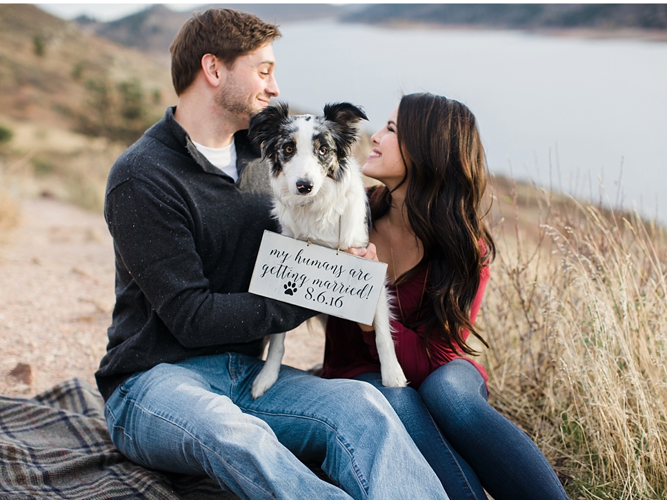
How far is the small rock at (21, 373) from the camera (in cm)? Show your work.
Opposite edges: (9, 372), (31, 383)
Real size ≈ 16.9 cm
Size in the image = √((31 − 9)² + (383 − 372)²) = 25 px
Focal length ≈ 520 px
Depth = focal length × real size / size in the image = 520 × 16.9 / 25 = 351.5 cm
